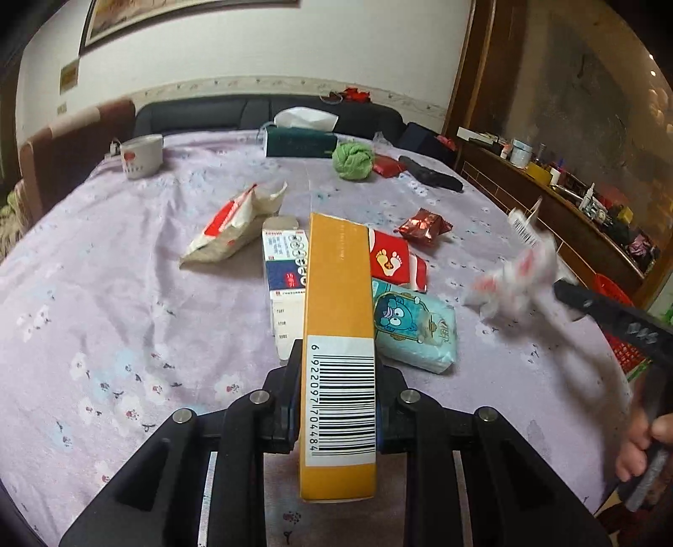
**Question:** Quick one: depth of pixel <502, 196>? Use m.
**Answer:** 0.851 meters

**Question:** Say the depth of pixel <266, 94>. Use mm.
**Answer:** 1261 millimeters

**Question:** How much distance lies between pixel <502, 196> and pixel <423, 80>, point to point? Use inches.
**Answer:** 45.4 inches

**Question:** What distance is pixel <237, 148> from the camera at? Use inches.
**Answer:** 18.6 inches

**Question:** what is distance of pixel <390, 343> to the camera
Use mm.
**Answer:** 154 millimeters

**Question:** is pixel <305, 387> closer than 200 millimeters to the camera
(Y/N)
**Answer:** Y

